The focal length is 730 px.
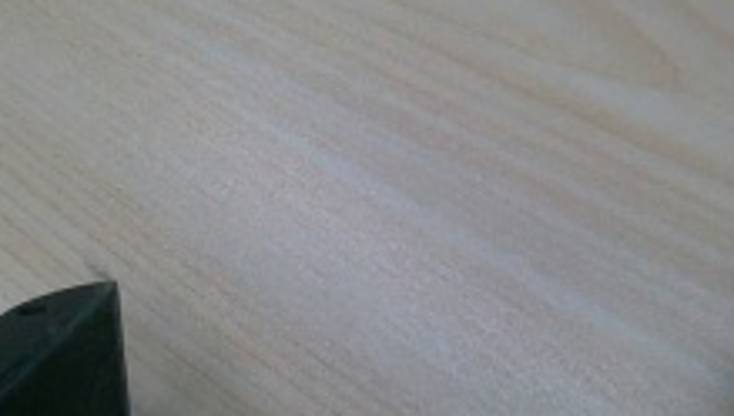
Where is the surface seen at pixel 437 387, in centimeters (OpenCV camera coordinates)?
(1.0, 2.5, 10.0)

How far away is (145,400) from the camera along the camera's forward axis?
0.331 feet

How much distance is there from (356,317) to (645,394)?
1.66 inches

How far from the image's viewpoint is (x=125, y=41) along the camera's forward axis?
0.445ft

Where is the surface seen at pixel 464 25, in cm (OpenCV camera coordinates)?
(1.8, -3.3, 13.6)

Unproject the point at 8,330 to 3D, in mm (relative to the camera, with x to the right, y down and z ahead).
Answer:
(-33, 12, 68)

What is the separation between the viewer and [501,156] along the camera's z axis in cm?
12.0

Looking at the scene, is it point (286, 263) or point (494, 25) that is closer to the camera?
point (286, 263)

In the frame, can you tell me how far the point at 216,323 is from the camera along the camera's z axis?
0.107 meters

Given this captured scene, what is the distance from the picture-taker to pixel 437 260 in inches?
4.36

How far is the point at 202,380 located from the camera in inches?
4.02

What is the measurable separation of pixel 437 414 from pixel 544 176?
0.142ft

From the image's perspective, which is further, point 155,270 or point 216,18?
point 216,18

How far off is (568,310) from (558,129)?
33 mm

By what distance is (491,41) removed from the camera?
0.133m

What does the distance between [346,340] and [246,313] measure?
1.6 cm

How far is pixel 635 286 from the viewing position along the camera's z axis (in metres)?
0.107

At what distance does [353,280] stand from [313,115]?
1.25 inches

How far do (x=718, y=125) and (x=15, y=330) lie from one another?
110 mm

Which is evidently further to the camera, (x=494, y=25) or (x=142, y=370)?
(x=494, y=25)

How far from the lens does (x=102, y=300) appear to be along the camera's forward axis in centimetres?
7.6
